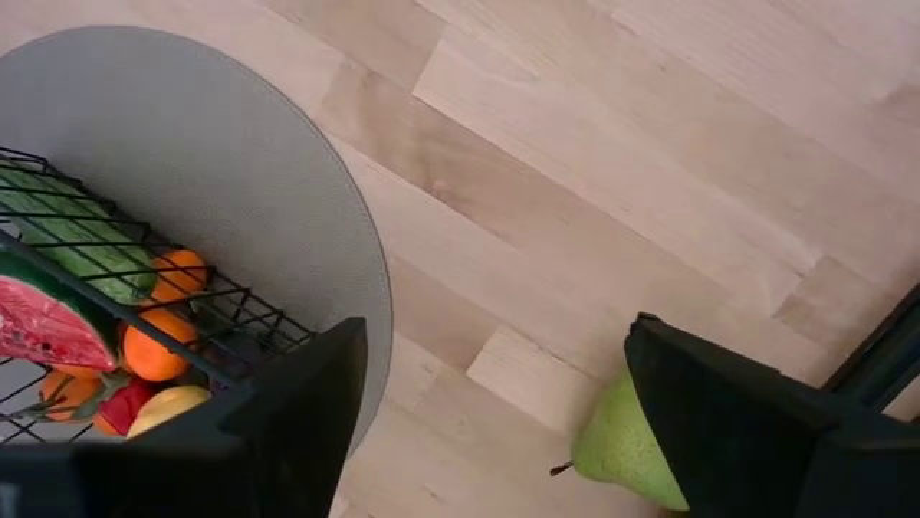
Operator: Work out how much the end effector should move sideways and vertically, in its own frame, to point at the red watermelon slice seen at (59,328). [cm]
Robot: Left 24.6cm, then down 7.7cm
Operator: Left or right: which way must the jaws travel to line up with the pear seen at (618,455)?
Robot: Right
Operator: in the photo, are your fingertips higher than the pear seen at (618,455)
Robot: Yes
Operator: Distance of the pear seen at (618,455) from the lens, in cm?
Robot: 25.1cm
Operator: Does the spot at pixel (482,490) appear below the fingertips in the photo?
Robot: Yes
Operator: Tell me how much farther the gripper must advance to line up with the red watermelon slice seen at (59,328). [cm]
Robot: 13.8cm
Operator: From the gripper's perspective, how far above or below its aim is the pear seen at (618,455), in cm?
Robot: Down 13.4cm
